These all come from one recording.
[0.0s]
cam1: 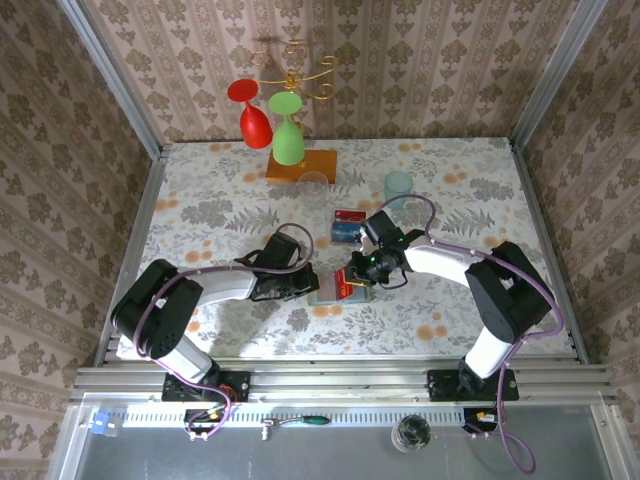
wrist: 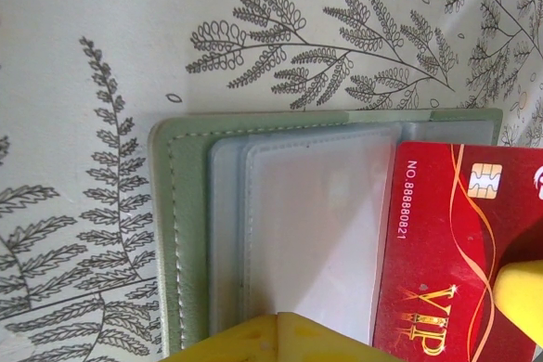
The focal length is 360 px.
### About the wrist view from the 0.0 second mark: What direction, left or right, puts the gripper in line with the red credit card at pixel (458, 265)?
Hmm, right.

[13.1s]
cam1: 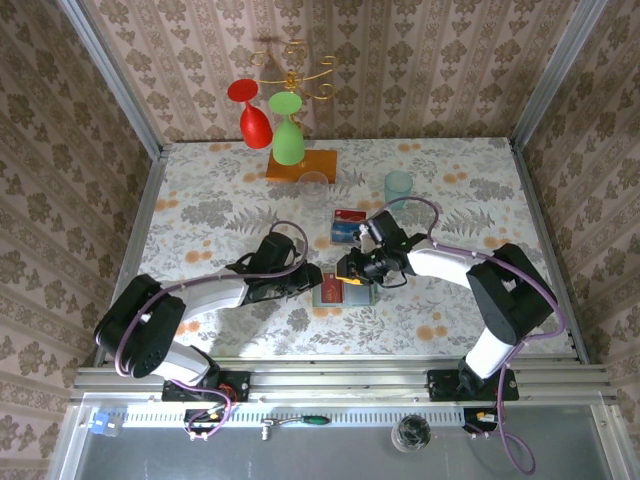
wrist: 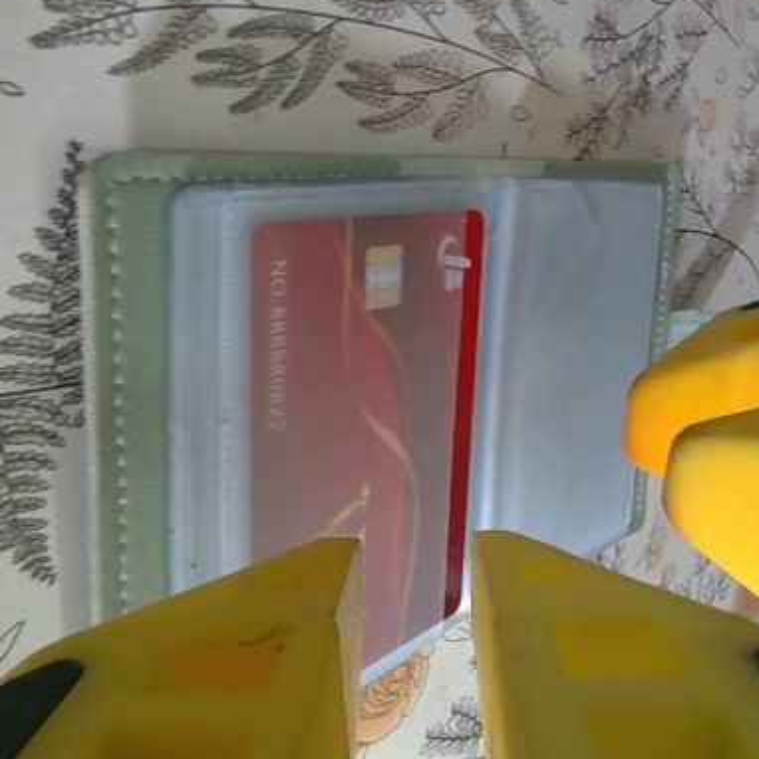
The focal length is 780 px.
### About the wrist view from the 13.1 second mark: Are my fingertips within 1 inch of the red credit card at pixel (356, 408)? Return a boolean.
false

